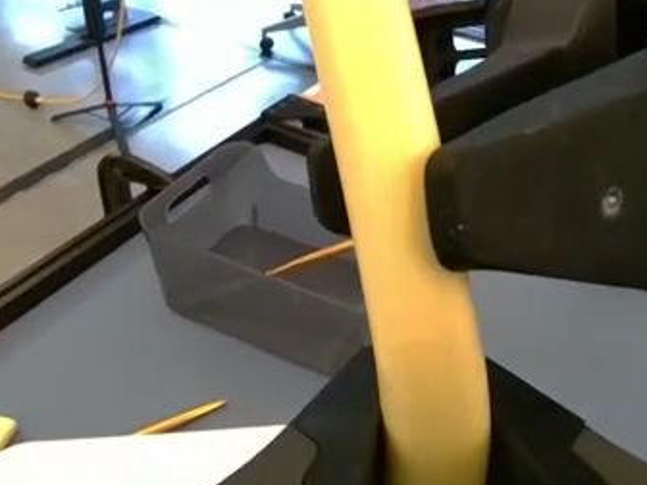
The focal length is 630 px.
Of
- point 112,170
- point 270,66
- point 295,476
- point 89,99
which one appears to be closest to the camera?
point 295,476

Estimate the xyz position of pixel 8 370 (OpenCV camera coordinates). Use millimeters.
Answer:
(-213, 87, 428)

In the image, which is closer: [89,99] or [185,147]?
[185,147]

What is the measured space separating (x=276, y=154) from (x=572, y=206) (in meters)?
0.609

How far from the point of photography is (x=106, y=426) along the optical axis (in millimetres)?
401

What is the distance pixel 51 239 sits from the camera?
188.7 centimetres

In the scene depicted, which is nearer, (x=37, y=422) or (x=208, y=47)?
(x=37, y=422)

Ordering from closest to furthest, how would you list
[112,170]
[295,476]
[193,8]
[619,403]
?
[295,476]
[619,403]
[112,170]
[193,8]

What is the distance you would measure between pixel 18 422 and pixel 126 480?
0.145 meters

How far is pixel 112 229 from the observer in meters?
0.534

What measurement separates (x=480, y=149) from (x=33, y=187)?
7.401ft

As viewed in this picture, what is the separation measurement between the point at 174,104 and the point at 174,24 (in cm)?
91.1

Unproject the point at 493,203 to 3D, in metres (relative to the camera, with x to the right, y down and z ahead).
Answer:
(0.019, -0.004, 0.069)

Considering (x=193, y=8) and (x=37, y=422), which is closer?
(x=37, y=422)

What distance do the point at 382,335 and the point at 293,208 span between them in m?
0.476

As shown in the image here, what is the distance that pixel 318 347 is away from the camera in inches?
16.70

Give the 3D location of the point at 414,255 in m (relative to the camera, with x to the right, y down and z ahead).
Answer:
(0.011, 0.002, 0.074)

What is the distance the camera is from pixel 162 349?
17.81 inches

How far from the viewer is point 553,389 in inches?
17.49

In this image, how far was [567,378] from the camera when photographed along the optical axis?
453mm

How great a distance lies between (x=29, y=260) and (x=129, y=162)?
4.632 feet

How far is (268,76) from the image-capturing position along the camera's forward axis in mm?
2917

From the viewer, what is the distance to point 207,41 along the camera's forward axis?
10.417 ft
